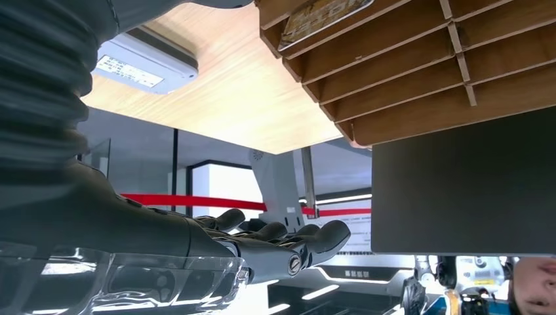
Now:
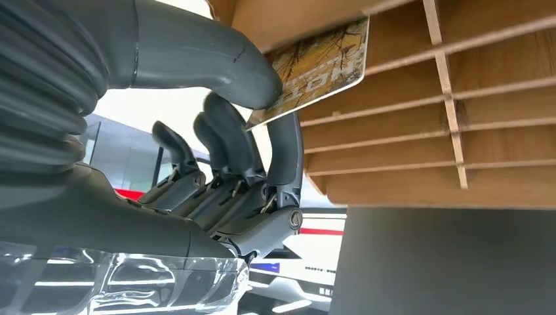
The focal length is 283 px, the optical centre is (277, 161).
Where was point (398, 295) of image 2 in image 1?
[429, 215]
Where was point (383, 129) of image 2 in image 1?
[399, 65]
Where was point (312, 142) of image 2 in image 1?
[338, 90]
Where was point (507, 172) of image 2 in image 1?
[509, 86]
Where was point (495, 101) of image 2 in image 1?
[489, 21]
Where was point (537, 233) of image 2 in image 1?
[543, 140]
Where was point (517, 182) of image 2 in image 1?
[518, 92]
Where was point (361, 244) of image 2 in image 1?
[389, 181]
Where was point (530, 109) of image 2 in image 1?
[519, 20]
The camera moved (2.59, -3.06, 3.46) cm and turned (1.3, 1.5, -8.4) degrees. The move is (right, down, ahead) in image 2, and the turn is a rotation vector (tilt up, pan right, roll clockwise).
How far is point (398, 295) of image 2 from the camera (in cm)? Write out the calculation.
Same point in image 1: (429, 215)
Lens distortion: small
With the camera's turn undone = (429, 215) rotated by (-1.3, -1.5, 8.4) degrees = (411, 242)
Disparity in y = 242 - 295 = -53 px
Pixels from centre = 242 - 161 = 81 px
Depth = (focal length · move down - pixels from centre · move ahead) / disparity = (283 · (-3.06) - 81 · 3.46) / (-53) = (-865.98 - 280.26) / (-53) = -1146.24 / (-53) = 21.6 cm
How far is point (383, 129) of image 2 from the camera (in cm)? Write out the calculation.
Same point in image 1: (399, 65)
Lens distortion: small
With the camera's turn undone = (399, 65) rotated by (-1.3, -1.5, 8.4) degrees = (402, 91)
Disparity in y = 91 - 129 = -38 px
Pixels from centre = 91 - 161 = -70 px
Depth = (focal length · move down - pixels from centre · move ahead) / disparity = (283 · (-3.06) - (-70) · 3.46) / (-38) = (-865.98 - (-242.2)) / (-38) = -623.78 / (-38) = 16.4 cm
